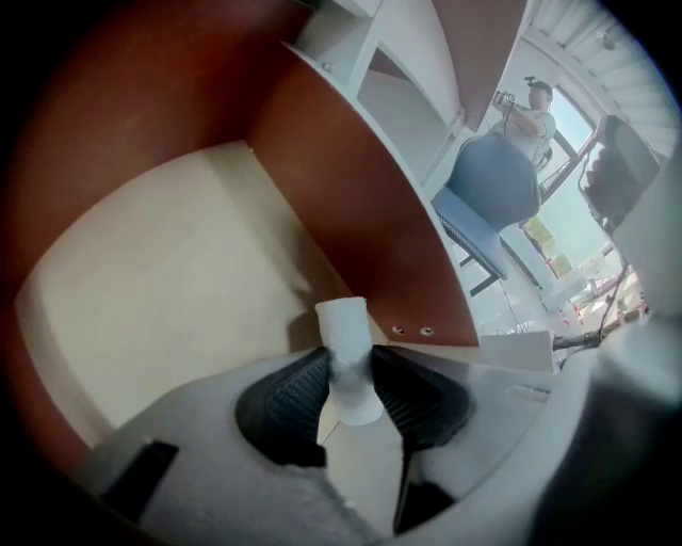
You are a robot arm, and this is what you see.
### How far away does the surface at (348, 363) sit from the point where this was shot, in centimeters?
10.0 cm

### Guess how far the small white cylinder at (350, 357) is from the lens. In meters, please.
0.100 m

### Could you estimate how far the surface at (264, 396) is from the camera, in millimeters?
50 mm

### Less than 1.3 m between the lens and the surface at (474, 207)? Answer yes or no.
yes

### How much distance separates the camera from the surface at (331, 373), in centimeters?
10.1 cm

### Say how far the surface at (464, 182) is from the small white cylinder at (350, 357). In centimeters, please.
88.6 cm

